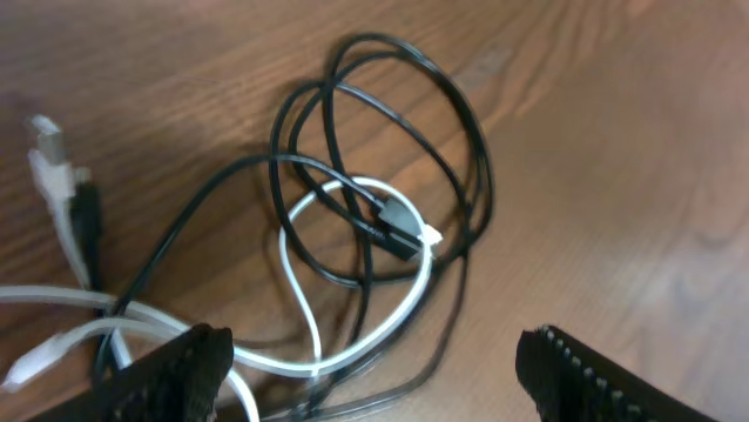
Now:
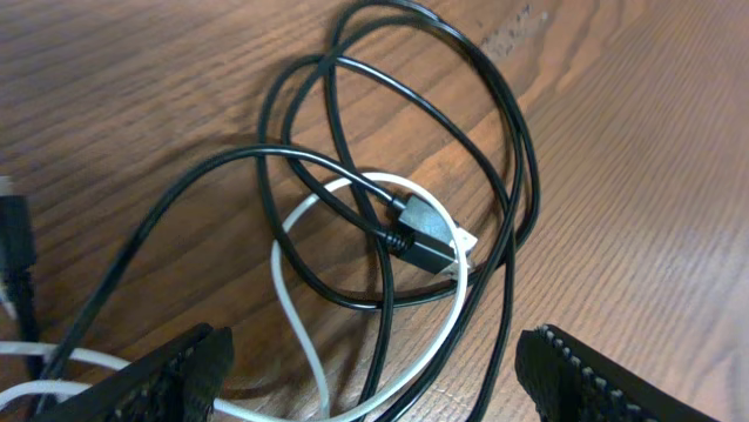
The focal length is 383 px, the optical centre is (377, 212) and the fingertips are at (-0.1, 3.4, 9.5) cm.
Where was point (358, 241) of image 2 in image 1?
[347, 231]
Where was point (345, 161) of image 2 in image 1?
[338, 168]
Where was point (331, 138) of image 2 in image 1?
[327, 148]
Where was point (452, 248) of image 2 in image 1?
[420, 241]
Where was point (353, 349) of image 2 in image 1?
[339, 314]
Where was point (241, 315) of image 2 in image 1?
[252, 285]
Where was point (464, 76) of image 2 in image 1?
[438, 103]
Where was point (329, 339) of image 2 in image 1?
[321, 305]
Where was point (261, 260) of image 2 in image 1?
[270, 242]
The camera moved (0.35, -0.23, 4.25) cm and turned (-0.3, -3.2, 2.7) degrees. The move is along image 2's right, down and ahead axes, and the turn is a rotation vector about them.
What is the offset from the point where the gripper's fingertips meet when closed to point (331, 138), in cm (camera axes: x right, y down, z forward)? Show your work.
In image 1: (327, 148)
Lens distortion: small
With the camera's turn undone = (327, 148) rotated by (0.3, 3.2, -2.7) degrees = (346, 148)
Shift in x = 346 - 331 = 15 px
Pixels from centre = 346 - 377 = -31 px
Depth = (focal length * move right - pixels from centre * move ahead) / shift = (383 * 0.35 - (-31) * 4.25) / 15 = (134.05 - (-131.75)) / 15 = 265.8 / 15 = 17.7 cm
Right of the camera = (x - centre x) * depth / focal length = (331 - 377) * 17.7 / 383 = -2.1 cm
Down from the camera = (y - centre y) * depth / focal length = (138 - 212) * 17.7 / 383 = -3.4 cm
Offset = (right, down, depth) - fingertips = (-2.1, -3.4, 17.7) - (-0.1, 3.4, 9.5) = (-2.0, -6.8, 8.2) cm
Between the fingers? no
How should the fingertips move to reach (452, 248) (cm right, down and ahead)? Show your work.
In image 1: (420, 241)
Lens distortion: small
With the camera's turn undone = (420, 241) rotated by (0.3, 3.2, -2.7) degrees = (443, 237)
Shift in y = 237 - 248 = -11 px
Pixels from centre = 237 - 212 = 25 px
Depth = (focal length * move down - pixels from centre * move ahead) / shift = (383 * (-0.23) - 25 * 4.25) / (-11) = (-88.09 - 106.25) / (-11) = -194.34 / (-11) = 17.7 cm
Right of the camera = (x - centre x) * depth / focal length = (452 - 377) * 17.7 / 383 = 3.5 cm
Down from the camera = (y - centre y) * depth / focal length = (248 - 212) * 17.7 / 383 = 1.7 cm
Offset = (right, down, depth) - fingertips = (3.5, 1.7, 17.7) - (-0.1, 3.4, 9.5) = (3.6, -1.7, 8.2) cm
Between the fingers? no
